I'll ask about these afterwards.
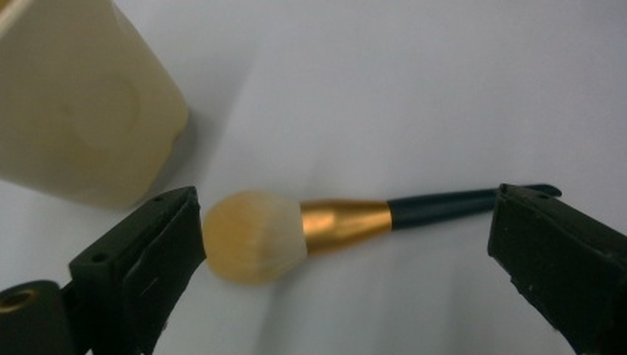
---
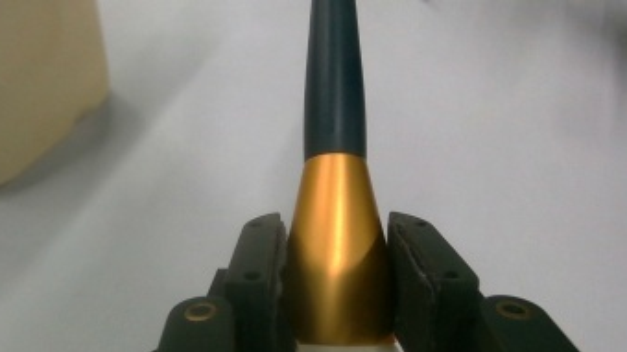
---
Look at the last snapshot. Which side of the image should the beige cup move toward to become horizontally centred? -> right
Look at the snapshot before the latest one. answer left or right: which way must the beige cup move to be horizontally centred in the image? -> right
